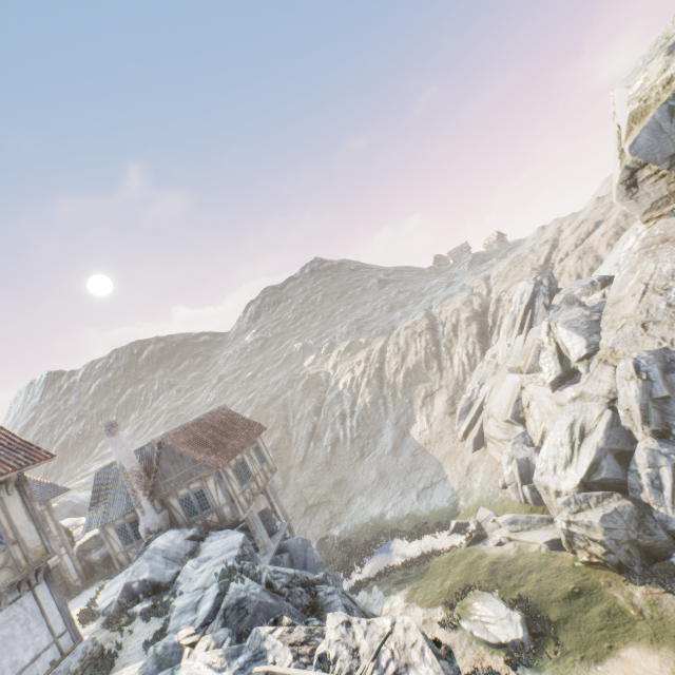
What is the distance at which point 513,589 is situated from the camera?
16.0 metres

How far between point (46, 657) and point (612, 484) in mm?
24019

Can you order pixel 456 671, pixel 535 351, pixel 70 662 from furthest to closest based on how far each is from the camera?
pixel 535 351
pixel 70 662
pixel 456 671

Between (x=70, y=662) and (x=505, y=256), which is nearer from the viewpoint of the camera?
(x=70, y=662)

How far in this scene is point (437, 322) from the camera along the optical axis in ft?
185

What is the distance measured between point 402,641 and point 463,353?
3932 cm

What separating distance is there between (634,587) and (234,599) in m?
15.8

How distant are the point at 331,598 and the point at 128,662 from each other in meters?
7.08

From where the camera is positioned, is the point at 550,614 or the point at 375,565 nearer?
the point at 550,614

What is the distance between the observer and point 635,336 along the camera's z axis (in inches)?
737

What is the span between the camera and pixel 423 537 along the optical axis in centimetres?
2509

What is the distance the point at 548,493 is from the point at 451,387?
804 inches

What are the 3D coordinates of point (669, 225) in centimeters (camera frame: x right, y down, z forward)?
(1918, -650, 1952)

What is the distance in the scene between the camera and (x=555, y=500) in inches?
754

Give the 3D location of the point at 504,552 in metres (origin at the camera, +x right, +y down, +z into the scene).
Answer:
(9.48, 12.17, 19.14)

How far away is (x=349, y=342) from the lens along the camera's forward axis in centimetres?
6906

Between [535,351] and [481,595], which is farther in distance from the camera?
[535,351]

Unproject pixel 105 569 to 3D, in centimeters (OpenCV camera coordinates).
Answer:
(-1482, 1482, 2161)

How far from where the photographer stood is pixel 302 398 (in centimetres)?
5788

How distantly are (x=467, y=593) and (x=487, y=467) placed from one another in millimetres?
12845

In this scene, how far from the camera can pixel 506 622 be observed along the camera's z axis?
14.0 meters

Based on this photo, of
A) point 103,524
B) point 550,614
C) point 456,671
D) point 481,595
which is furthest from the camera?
point 103,524

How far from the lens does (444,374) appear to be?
4294 centimetres
